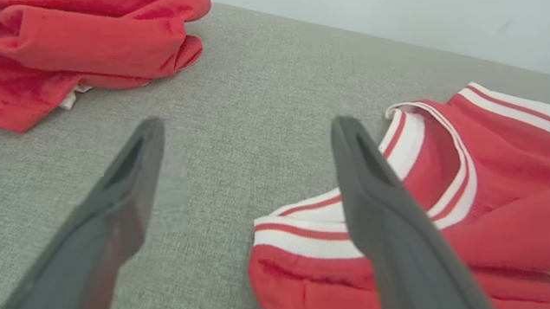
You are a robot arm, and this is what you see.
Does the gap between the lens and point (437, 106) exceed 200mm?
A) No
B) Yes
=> B) Yes
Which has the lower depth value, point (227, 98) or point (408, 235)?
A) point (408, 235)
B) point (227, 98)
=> A) point (408, 235)
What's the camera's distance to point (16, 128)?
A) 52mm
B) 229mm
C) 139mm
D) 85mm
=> B) 229mm
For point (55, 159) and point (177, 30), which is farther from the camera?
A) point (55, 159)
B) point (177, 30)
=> B) point (177, 30)
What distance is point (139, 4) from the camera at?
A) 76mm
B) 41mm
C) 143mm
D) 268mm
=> D) 268mm
